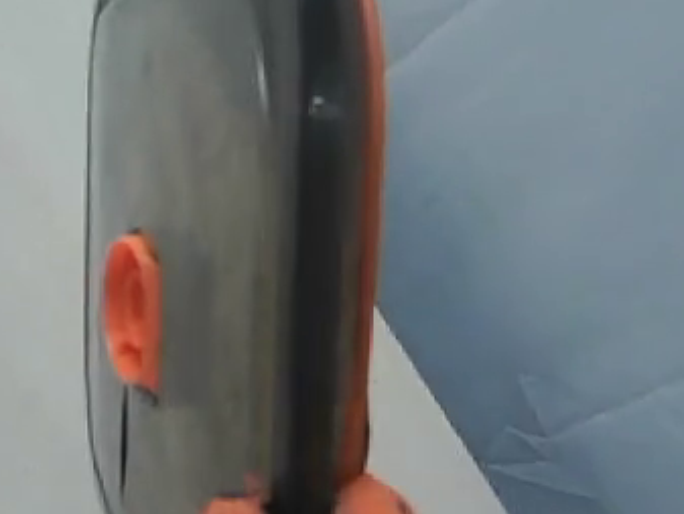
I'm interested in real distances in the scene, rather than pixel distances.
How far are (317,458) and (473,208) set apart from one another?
0.48m

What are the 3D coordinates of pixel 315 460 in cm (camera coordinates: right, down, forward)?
(-0.3, 2.1, 10.4)

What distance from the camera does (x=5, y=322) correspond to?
1.316 feet

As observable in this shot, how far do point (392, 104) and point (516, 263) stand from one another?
0.12 metres

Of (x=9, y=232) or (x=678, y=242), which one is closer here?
(x=9, y=232)

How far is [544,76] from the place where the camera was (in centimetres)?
53.0

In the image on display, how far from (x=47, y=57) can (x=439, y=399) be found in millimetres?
316

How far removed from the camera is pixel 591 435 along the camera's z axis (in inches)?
23.27

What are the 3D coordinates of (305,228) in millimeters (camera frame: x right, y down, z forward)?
(-4, -3, 100)

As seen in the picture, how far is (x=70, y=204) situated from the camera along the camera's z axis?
0.46 m

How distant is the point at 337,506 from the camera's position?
0.11m

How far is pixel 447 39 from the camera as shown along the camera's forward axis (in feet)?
1.81

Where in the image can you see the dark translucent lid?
[191,259]

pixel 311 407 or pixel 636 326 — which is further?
pixel 636 326

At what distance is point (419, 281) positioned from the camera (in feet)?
2.02

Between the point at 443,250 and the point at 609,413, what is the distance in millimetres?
134

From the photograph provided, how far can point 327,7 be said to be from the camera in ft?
0.33
